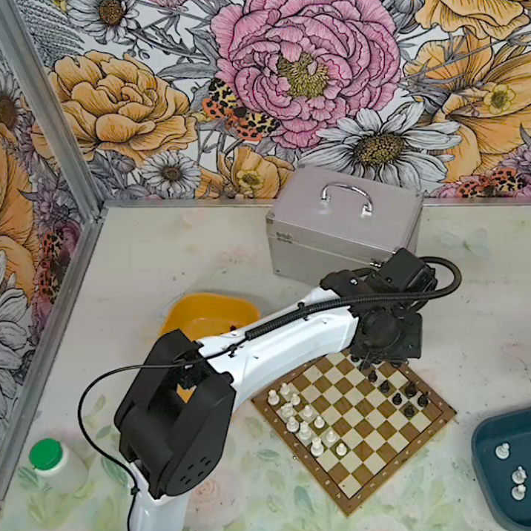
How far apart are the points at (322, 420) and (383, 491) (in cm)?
14.0
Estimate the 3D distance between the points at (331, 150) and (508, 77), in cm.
37.6
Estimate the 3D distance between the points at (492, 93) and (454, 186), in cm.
24.2
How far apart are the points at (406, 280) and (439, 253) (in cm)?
47.8
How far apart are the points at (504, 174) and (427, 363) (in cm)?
49.4
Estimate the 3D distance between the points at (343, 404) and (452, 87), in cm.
62.0
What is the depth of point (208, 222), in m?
1.26
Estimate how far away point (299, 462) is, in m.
0.87
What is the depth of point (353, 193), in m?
1.00
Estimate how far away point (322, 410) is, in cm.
91.4
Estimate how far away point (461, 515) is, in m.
0.83
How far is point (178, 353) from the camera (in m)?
0.51
